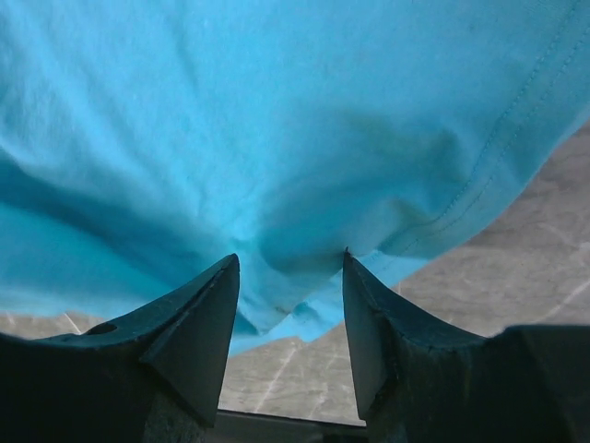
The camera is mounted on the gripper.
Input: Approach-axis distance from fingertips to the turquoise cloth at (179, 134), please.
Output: That'd be 36 millimeters.
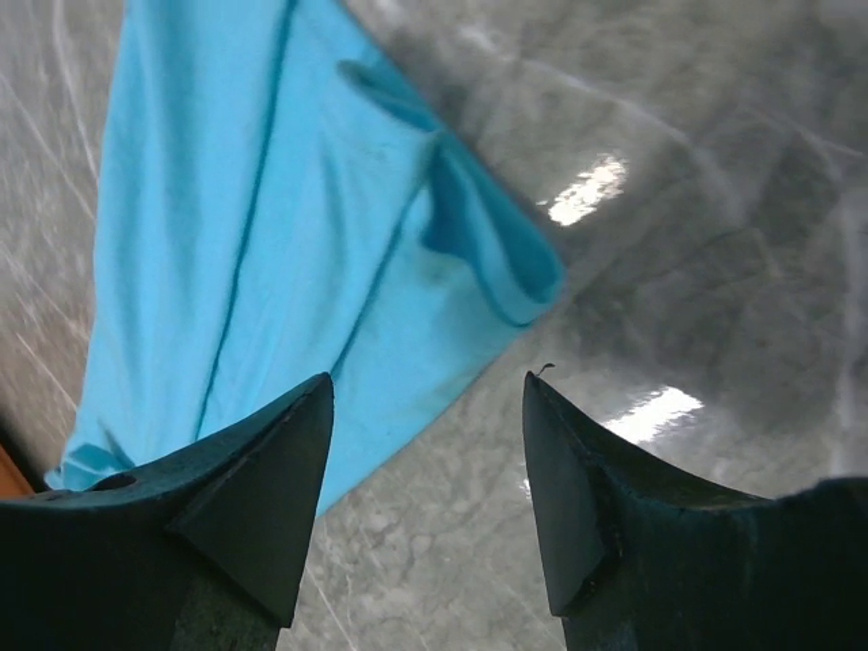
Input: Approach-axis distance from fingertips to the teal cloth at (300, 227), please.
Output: That'd be 61 millimeters.
